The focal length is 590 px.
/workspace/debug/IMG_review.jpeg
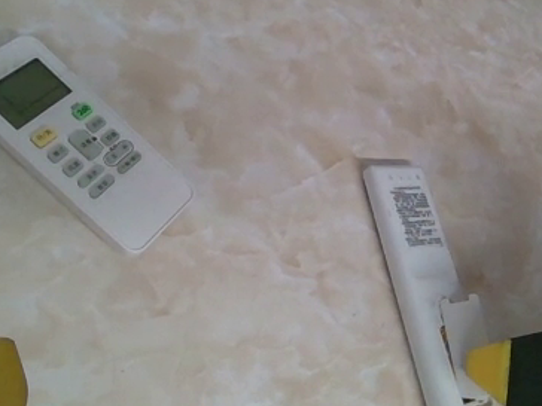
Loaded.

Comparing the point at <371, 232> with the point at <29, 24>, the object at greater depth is the point at <371, 232>.
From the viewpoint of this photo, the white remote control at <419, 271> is 379 millimeters away.
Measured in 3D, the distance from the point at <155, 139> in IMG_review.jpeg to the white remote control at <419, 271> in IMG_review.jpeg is 186 millimeters.
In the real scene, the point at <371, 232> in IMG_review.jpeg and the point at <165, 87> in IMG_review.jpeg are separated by 165 millimeters, point to point.
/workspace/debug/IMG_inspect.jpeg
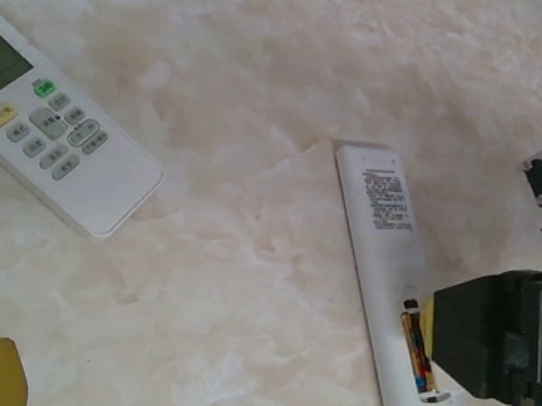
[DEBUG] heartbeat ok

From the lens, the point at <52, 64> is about 311 millimeters away.
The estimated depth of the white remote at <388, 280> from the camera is 364 millimeters.
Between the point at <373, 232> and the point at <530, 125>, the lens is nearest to the point at <373, 232>.
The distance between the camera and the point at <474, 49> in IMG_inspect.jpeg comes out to 525 millimeters.
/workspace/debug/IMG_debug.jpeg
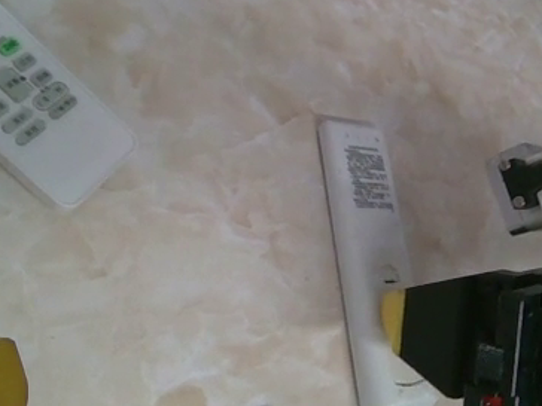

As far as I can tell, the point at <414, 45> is 473 millimeters from the camera.
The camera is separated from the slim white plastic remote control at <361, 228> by 357 millimeters.
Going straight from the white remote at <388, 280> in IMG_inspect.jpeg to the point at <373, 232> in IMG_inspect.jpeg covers 31 millimeters.
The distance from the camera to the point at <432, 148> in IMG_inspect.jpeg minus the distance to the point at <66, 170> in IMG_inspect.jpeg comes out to 154 millimeters.
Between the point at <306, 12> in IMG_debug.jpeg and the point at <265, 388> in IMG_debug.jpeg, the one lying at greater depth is the point at <306, 12> in IMG_debug.jpeg.
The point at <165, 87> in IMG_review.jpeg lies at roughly 369 millimeters from the camera.
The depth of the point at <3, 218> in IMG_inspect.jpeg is 291 millimeters.
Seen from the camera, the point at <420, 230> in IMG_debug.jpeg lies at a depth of 410 millimeters.
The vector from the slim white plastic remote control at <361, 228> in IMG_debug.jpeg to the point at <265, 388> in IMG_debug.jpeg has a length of 108 millimeters.
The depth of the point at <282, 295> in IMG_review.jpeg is 352 millimeters.
